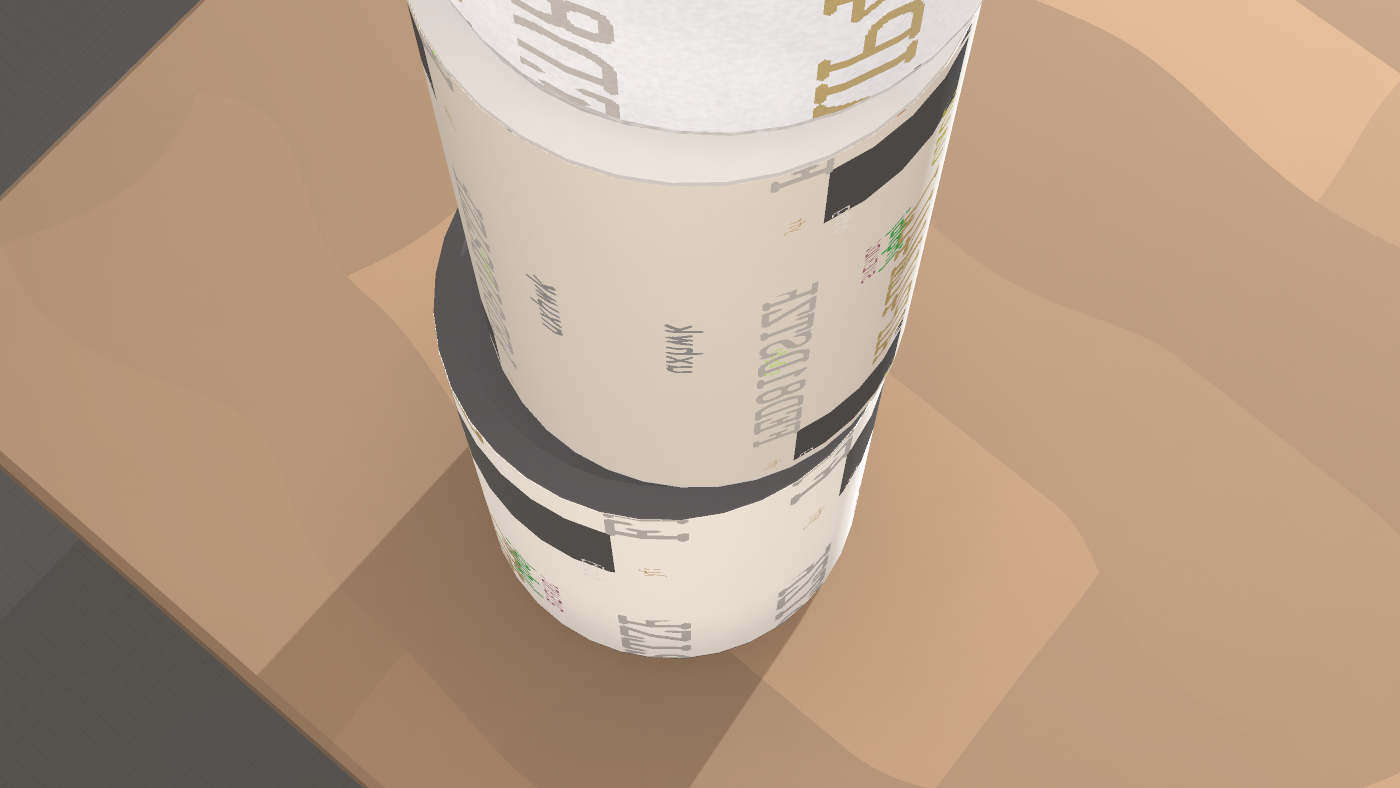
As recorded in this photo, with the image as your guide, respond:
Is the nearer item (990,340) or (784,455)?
(784,455)

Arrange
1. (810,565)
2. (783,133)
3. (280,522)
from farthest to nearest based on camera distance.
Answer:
(280,522)
(810,565)
(783,133)

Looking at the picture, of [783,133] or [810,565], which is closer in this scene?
[783,133]

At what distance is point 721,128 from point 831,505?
172 mm

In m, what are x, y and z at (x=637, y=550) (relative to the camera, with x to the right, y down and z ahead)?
(-0.010, 0.025, 0.381)

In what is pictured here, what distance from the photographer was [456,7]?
0.243m

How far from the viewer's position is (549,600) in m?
0.447

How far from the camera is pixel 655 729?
458 mm

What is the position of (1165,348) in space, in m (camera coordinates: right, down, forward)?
(0.096, -0.009, 0.483)

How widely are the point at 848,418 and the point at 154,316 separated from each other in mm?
191

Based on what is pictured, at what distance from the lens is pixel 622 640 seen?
44.8 cm

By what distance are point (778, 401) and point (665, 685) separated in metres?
0.151

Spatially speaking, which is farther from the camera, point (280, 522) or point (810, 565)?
point (280, 522)

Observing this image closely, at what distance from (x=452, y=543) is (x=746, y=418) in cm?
15.8

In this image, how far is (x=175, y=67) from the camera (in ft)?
1.653

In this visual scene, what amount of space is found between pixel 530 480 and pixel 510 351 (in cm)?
3.4

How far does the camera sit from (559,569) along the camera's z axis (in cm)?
41.4

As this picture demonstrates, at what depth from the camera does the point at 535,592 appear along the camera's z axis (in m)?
0.452

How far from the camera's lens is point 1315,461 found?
47.5 centimetres

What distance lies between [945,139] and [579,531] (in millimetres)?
120

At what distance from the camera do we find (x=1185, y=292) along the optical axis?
487mm

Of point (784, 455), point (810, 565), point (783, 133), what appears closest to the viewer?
point (783, 133)

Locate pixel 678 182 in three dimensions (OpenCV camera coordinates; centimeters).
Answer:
(-0.2, -2.2, 24.7)
